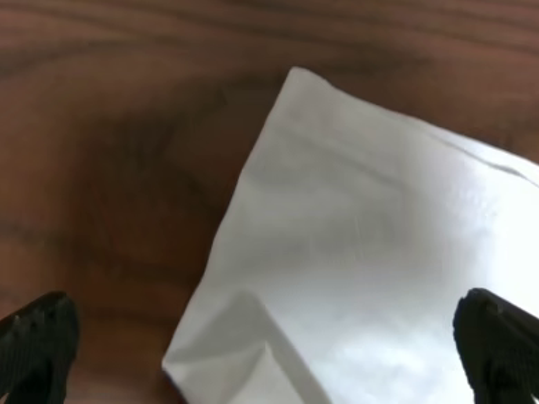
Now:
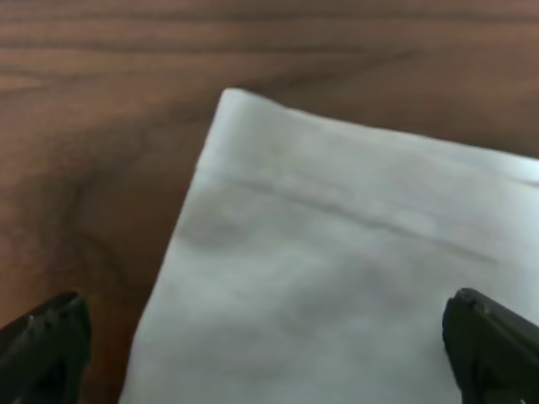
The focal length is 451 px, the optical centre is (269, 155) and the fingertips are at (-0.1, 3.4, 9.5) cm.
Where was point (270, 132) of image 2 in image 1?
[322, 105]
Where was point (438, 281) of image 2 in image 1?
[433, 231]
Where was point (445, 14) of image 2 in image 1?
[453, 34]
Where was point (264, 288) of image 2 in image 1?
[310, 218]
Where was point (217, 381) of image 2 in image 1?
[271, 283]
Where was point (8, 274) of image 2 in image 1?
[112, 188]
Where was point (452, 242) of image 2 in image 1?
[443, 204]
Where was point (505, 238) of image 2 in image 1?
[481, 207]
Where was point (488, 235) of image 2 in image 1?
[469, 203]
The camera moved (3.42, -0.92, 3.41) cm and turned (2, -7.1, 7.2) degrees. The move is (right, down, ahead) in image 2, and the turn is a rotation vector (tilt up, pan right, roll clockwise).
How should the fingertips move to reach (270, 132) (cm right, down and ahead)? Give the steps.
Match in image 1: (322, 105)
Lens distortion: small
Corrected for the turn = (322, 105) rotated by (-2, 7.1, -7.2) degrees = (373, 110)
Parallax in x = 373 − 270 = 103 px
Pixels from centre = 373 − 269 = 104 px
Depth = (focal length × move right − pixels from centre × move ahead) ÷ parallax = (451 × 3.42 − 104 × 3.41) ÷ 103 = (1542.42 − 354.64) ÷ 103 = 1187.78 ÷ 103 = 11.5 cm
Right of the camera = (x − centre x) × depth ÷ focal length = (270 − 269) × 11.5 ÷ 451 = 0.0 cm
Down from the camera = (y − centre y) × depth ÷ focal length = (132 − 155) × 11.5 ÷ 451 = -0.6 cm
Offset = (right, down, depth) − fingertips = (0.0, -0.6, 11.5) − (-0.1, 3.4, 9.5) = (0.1, -4.0, 2.0) cm
Would closing now pinch that exact spot? no
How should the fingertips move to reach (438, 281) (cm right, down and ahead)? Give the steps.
Match in image 1: (433, 231)
Lens distortion: small
Corrected for the turn = (433, 231) rotated by (-2, 7.1, -7.2) degrees = (511, 226)
Parallax in x = 511 − 438 = 73 px
Pixels from centre = 511 − 269 = 242 px
Depth = (focal length × move right − pixels from centre × move ahead) ÷ parallax = (451 × 3.42 − 242 × 3.41) ÷ 73 = (1542.42 − 825.22) ÷ 73 = 717.2 ÷ 73 = 9.8 cm
Right of the camera = (x − centre x) × depth ÷ focal length = (438 − 269) × 9.8 ÷ 451 = 3.7 cm
Down from the camera = (y − centre y) × depth ÷ focal length = (281 − 155) × 9.8 ÷ 451 = 2.7 cm
Offset = (right, down, depth) − fingertips = (3.7, 2.7, 9.8) − (-0.1, 3.4, 9.5) = (3.8, -0.7, 0.3) cm
Would closing now pinch that exact spot? maybe
